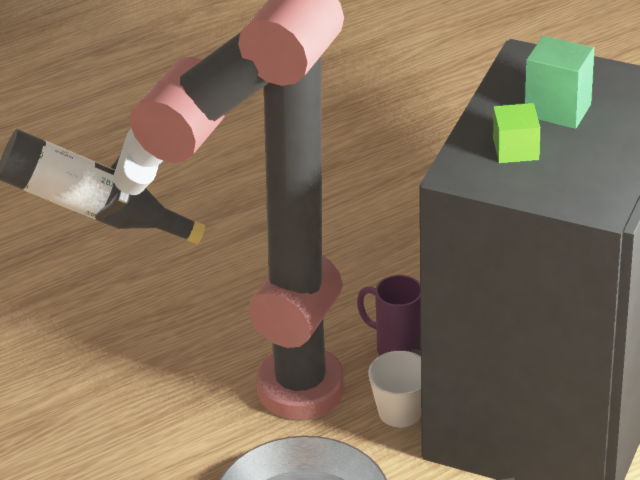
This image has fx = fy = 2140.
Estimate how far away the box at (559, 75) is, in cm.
274.0
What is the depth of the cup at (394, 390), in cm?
302.5
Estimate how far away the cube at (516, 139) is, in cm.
272.4
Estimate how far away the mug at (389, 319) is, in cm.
311.0
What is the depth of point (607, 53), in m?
3.698
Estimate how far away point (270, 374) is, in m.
3.069
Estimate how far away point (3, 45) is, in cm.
378.3
